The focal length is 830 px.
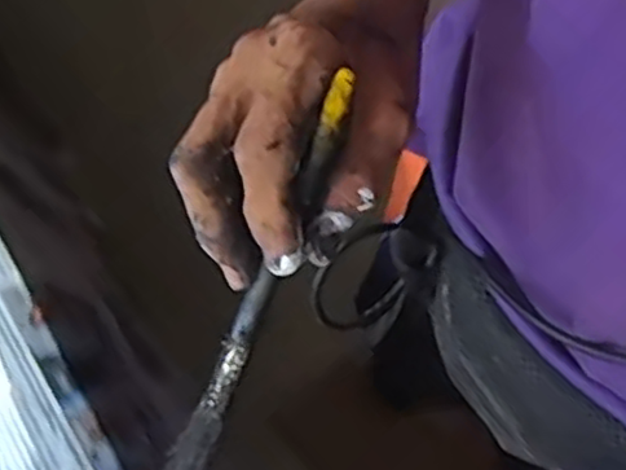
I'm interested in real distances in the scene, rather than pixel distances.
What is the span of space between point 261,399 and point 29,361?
2.072ft

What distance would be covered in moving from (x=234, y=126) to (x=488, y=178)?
164mm

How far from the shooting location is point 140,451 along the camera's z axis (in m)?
0.39

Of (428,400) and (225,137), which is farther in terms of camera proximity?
(428,400)

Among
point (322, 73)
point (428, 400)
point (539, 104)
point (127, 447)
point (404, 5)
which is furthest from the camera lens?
point (428, 400)

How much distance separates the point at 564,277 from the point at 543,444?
98 millimetres

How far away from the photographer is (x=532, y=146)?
1.191ft

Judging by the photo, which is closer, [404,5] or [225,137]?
[225,137]

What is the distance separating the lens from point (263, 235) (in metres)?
0.27

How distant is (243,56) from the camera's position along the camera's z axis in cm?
27.8

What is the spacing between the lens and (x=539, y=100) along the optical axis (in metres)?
0.35

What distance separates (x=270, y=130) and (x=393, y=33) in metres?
0.07

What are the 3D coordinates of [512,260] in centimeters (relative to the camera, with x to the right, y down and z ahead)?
(9.4, 1.2, 38.8)

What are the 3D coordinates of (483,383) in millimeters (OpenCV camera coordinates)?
(89, 78, 429)

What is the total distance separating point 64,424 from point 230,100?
193 mm

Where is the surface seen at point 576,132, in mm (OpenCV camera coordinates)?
(109, -42, 340)

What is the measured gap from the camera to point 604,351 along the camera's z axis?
359 millimetres

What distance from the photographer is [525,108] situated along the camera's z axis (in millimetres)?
360

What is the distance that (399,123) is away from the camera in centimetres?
28.4

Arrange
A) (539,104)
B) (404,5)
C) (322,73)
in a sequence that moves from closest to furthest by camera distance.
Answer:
1. (322,73)
2. (404,5)
3. (539,104)

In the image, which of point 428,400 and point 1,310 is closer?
point 1,310

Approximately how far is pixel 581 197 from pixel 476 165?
0.202 ft

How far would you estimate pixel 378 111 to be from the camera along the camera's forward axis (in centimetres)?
28.1
